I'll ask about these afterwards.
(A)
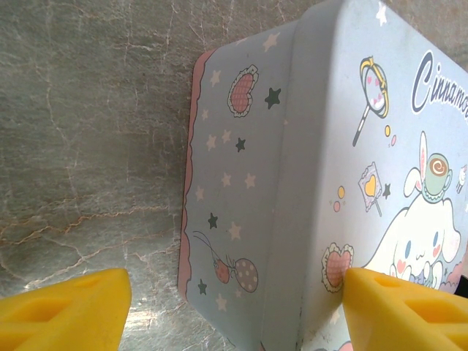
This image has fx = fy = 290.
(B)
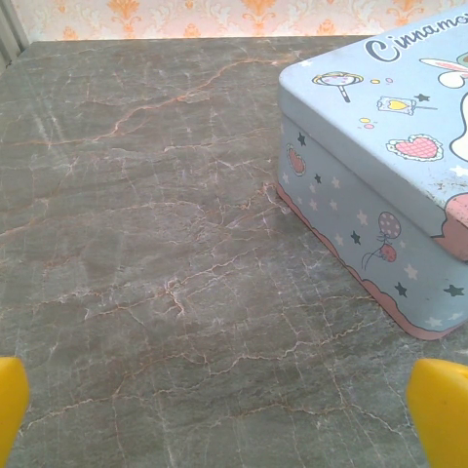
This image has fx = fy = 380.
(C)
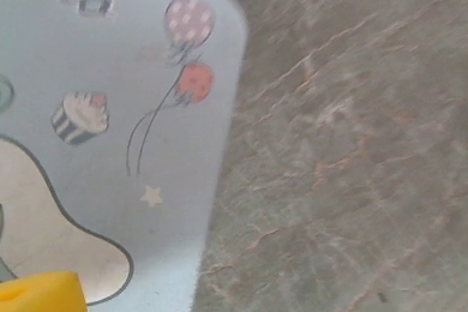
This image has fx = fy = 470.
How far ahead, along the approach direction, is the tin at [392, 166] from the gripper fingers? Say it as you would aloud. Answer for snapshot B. seven centimetres
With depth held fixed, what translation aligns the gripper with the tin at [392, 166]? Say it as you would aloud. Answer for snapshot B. right six centimetres, then up three centimetres
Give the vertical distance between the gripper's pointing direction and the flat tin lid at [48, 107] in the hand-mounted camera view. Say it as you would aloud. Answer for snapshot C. up two centimetres
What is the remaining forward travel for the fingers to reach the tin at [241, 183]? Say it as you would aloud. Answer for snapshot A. two centimetres
